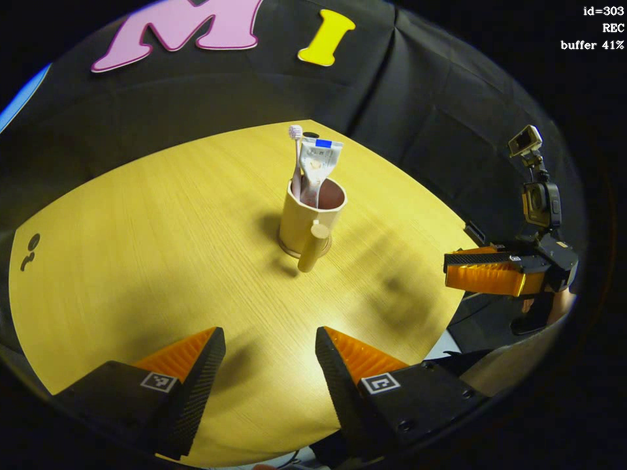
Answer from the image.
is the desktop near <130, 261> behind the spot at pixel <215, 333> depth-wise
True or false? true
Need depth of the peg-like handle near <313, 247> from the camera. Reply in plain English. That's 22.7 cm.
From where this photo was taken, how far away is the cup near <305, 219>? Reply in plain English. About 24.8 cm.
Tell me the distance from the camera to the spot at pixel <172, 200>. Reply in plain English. It's roughly 31.6 cm from the lens.
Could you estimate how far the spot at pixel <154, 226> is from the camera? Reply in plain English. It's roughly 27.1 cm from the lens.
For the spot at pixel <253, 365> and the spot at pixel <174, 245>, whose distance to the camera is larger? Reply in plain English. I'd go with the spot at pixel <174, 245>.
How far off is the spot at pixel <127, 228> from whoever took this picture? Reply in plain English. Roughly 25.1 cm from the viewpoint.
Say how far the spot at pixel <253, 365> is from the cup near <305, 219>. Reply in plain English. Around 21.0 cm.
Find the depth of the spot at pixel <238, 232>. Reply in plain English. 31.1 cm from the camera.
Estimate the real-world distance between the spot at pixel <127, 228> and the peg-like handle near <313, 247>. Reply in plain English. Best guess: 31.2 cm.
